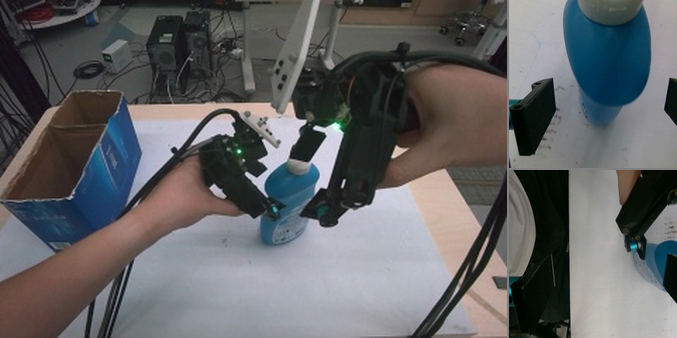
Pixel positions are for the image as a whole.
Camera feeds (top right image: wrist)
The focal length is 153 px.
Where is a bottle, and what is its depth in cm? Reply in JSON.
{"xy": [608, 66], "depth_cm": 8.2}
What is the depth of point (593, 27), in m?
0.080
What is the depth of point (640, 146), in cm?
22.0
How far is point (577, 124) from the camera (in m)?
0.226
